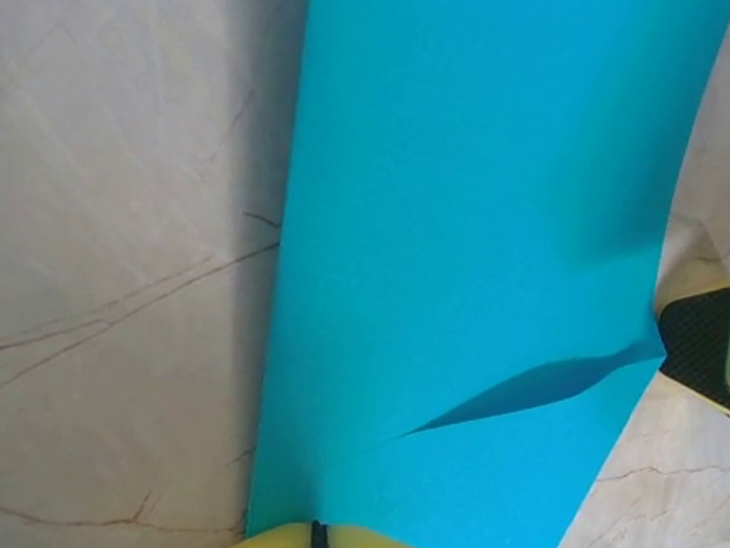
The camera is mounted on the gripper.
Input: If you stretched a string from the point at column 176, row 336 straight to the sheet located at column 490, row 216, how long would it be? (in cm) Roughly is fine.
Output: 5
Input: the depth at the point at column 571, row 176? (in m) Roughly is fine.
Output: 0.11
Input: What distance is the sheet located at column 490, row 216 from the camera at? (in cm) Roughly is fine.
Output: 10
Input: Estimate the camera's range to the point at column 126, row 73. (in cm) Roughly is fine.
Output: 7
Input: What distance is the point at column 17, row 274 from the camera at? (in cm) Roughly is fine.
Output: 6
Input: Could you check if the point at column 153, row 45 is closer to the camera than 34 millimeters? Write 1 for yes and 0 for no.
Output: 0
